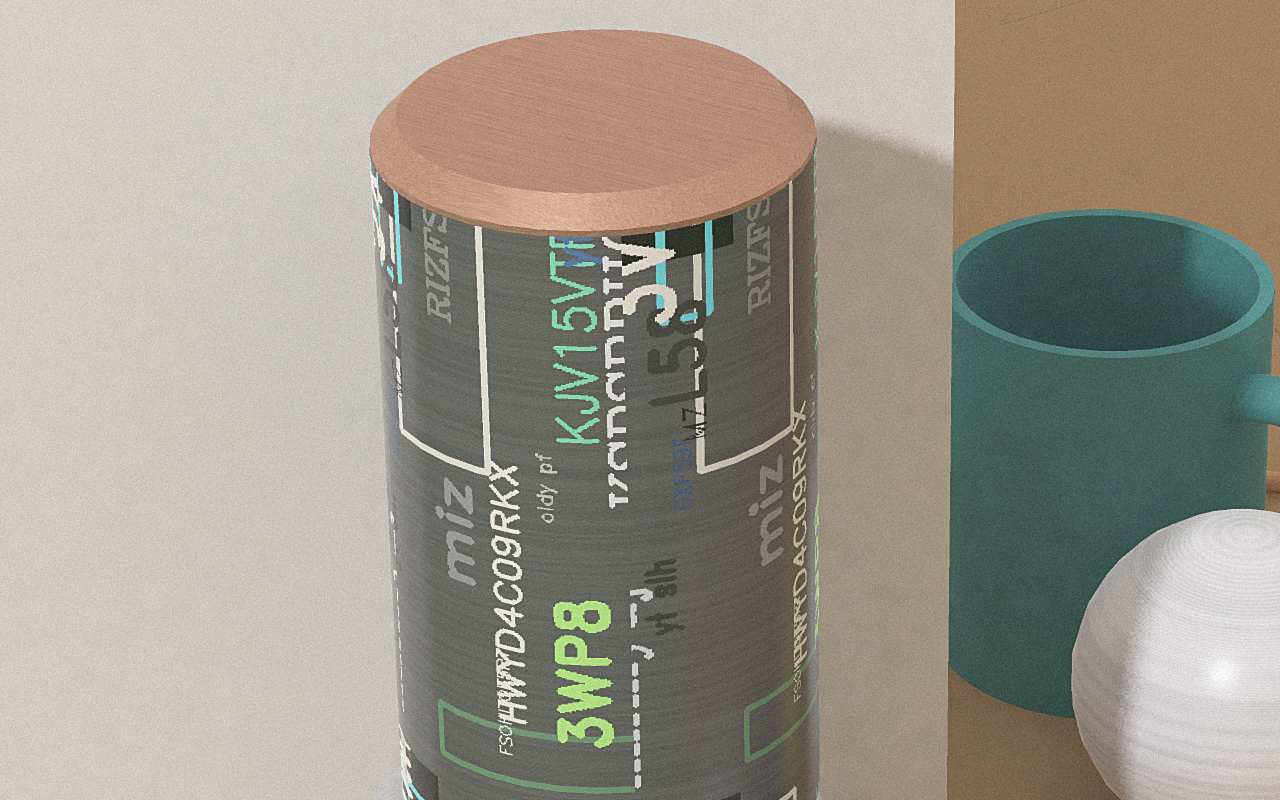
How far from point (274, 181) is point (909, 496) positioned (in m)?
0.154

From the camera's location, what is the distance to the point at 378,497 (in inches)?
32.03

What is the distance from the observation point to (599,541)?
710mm

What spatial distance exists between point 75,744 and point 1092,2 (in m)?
0.591

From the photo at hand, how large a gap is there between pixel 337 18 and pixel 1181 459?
0.872ft

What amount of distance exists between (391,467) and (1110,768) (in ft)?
0.822

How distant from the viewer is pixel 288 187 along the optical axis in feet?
2.556

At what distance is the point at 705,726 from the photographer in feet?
2.393

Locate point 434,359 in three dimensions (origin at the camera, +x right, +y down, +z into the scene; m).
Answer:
(-0.030, -0.006, 0.707)

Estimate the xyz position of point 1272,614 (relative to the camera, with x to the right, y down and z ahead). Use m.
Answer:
(0.120, 0.041, 0.918)

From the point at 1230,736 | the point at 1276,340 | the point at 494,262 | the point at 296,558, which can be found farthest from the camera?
the point at 1276,340

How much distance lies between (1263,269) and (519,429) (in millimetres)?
325

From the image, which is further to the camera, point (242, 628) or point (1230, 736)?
point (1230, 736)

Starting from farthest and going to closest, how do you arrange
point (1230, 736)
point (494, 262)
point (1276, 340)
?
point (1276, 340)
point (1230, 736)
point (494, 262)

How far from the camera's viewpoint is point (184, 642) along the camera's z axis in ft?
2.641

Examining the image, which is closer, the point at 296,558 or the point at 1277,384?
the point at 296,558

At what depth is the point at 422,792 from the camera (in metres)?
0.751

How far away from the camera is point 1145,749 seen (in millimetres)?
925

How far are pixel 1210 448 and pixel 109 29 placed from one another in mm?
307

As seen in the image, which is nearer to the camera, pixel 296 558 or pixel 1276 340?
pixel 296 558

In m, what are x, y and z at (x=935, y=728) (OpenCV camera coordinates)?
(0.055, 0.061, 0.902)

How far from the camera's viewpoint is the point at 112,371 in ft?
2.546

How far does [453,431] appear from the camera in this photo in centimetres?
71.0
